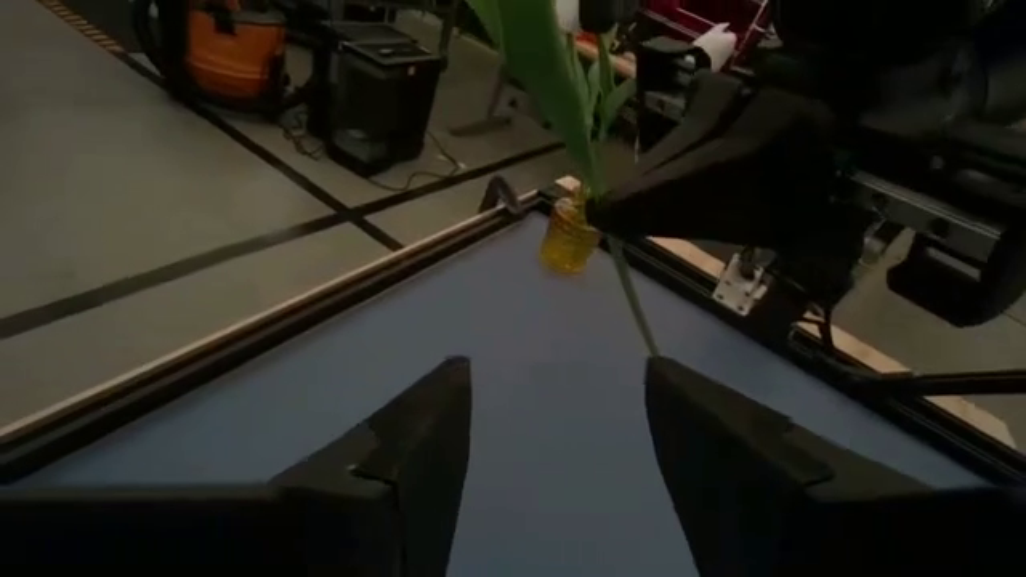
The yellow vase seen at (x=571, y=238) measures 2.7 inches across.
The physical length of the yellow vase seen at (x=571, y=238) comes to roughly 3.8 inches.
